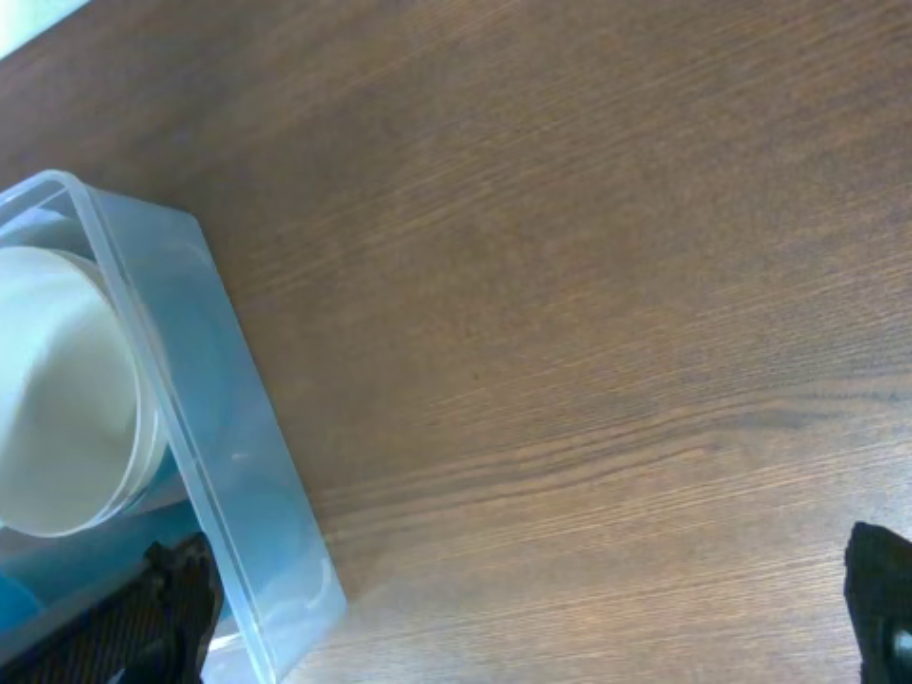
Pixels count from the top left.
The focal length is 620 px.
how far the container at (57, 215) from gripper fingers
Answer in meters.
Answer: 0.377
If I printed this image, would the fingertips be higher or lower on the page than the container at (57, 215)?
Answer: lower
